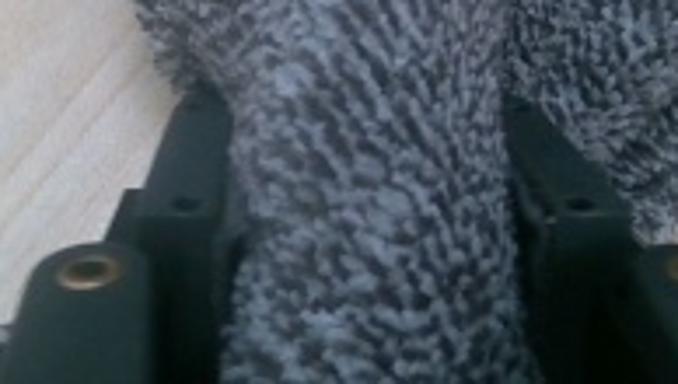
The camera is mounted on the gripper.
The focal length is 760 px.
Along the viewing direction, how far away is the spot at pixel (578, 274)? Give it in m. I'd estimate 0.075m.
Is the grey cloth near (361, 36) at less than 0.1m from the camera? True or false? True
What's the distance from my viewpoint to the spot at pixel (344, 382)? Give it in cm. Somewhere near 7.1cm.
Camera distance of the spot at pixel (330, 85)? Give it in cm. Approximately 7.8cm.
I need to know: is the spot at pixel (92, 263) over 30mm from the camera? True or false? True
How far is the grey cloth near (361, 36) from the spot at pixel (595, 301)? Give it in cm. About 3.4cm apart.
